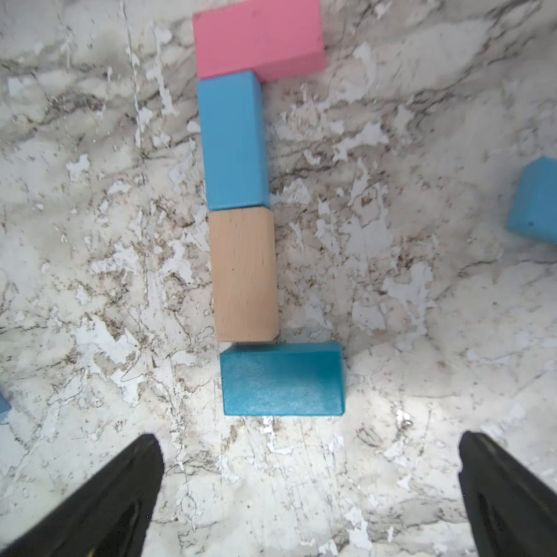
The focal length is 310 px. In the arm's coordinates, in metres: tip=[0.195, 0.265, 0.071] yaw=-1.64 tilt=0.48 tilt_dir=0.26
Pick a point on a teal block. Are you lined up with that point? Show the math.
Teal block: pixel (282, 378)
Where the gripper would land: (322, 392)
Offset right in the picture ≈ -0.019 m
Offset up in the picture ≈ 0.005 m
Picture right, in the arm's axes = (cos(yaw), sin(yaw)) = (cos(-1.64), sin(-1.64)) = (-0.069, -0.998)
Picture up, in the arm's axes = (-sin(yaw), cos(yaw)) = (0.998, -0.069)
Move = offset right × picture right + offset up × picture up = -0.019 × (-0.069, -0.998) + 0.005 × (0.998, -0.069) = (0.006, 0.019) m
Target = tip + move = (0.195, 0.265) + (0.006, 0.019) = (0.201, 0.284) m
Length of the move = √(0.006² + 0.019²) = 0.01992 m
Lined up (within 0.02 m)? 0.01992 < 0.02, so yes
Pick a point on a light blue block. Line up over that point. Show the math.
Light blue block: pixel (234, 142)
Where the gripper would land: (322, 392)
Offset right in the picture ≈ -0.042 m
Offset up in the picture ≈ 0.109 m
Picture right, in the arm's axes = (cos(yaw), sin(yaw)) = (cos(-1.64), sin(-1.64)) = (-0.069, -0.998)
Picture up, in the arm's axes = (-sin(yaw), cos(yaw)) = (0.998, -0.069)
Move = offset right × picture right + offset up × picture up = -0.042 × (-0.069, -0.998) + 0.109 × (0.998, -0.069) = (0.112, 0.034) m
Target = tip + move = (0.195, 0.265) + (0.112, 0.034) = (0.307, 0.299) m
Length of the move = √(0.112² + 0.034²) = 0.117 m
Lined up to begin with (within 0.02 m)? 0.117 ≥ 0.02, so no
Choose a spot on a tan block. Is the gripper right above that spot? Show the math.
Tan block: pixel (245, 274)
Where the gripper would land: (322, 392)
Offset right in the picture ≈ -0.037 m
Offset up in the picture ≈ 0.051 m
Picture right, in the arm's axes = (cos(yaw), sin(yaw)) = (cos(-1.64), sin(-1.64)) = (-0.069, -0.998)
Picture up, in the arm's axes = (-sin(yaw), cos(yaw)) = (0.998, -0.069)
Move = offset right × picture right + offset up × picture up = -0.037 × (-0.069, -0.998) + 0.051 × (0.998, -0.069) = (0.053, 0.033) m
Target = tip + move = (0.195, 0.265) + (0.053, 0.033) = (0.248, 0.298) m
Length of the move = √(0.053² + 0.033²) = 0.062 m
Lined up (within 0.02 m)? 0.062 ≥ 0.02, so no
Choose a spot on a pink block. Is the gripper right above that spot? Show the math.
Pink block: pixel (259, 36)
Where the gripper would land: (322, 392)
Offset right in the picture ≈ -0.030 m
Offset up in the picture ≈ 0.152 m
Picture right, in the arm's axes = (cos(yaw), sin(yaw)) = (cos(-1.64), sin(-1.64)) = (-0.069, -0.998)
Picture up, in the arm's axes = (-sin(yaw), cos(yaw)) = (0.998, -0.069)
Move = offset right × picture right + offset up × picture up = -0.030 × (-0.069, -0.998) + 0.152 × (0.998, -0.069) = (0.154, 0.019) m
Target = tip + move = (0.195, 0.265) + (0.154, 0.019) = (0.349, 0.284) m
Length of the move = √(0.154² + 0.019²) = 0.155 m
Lined up (within 0.02 m)? 0.155 ≥ 0.02, so no
